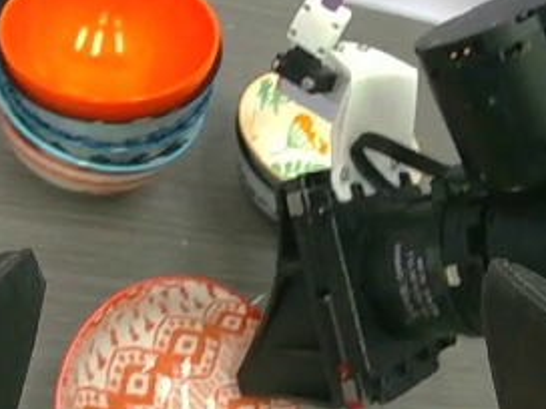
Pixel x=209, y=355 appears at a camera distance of 15.0 inches.
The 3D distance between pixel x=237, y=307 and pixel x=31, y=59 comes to 6.5 inches.
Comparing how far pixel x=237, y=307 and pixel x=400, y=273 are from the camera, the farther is pixel x=237, y=307.
